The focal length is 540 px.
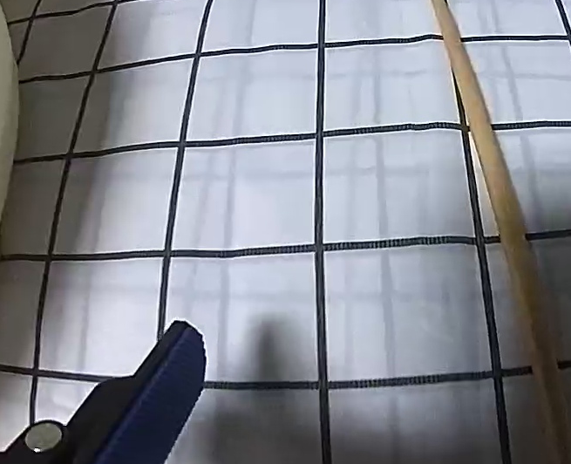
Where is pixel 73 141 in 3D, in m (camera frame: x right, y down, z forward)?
(-0.082, -0.032, 0.190)

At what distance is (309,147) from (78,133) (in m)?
0.09

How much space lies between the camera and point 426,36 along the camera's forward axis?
0.18m

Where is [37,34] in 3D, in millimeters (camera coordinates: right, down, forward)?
(-121, -87, 221)

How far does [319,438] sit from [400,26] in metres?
0.14

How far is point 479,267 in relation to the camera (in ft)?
0.47

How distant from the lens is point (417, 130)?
0.538ft

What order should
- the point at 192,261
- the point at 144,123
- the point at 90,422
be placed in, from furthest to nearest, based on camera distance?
the point at 144,123, the point at 192,261, the point at 90,422

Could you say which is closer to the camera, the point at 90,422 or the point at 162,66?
the point at 90,422

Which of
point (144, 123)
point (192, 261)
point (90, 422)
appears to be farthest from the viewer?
point (144, 123)

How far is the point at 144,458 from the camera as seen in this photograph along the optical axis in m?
0.09

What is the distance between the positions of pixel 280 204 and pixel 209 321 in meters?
0.04

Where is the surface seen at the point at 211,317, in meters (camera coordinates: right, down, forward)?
(-0.022, 0.025, 0.153)

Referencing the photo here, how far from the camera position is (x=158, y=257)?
16.4cm

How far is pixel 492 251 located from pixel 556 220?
2.3 centimetres

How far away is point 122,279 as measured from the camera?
16.4 centimetres

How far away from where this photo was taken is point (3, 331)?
0.17m

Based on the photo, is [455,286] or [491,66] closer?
[455,286]

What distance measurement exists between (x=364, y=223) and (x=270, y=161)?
0.122 feet

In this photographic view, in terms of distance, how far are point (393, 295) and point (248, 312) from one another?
0.04 metres

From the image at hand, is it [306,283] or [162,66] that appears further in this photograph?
[162,66]

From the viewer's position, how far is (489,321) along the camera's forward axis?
137 millimetres

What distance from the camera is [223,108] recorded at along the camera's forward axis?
18.2 centimetres
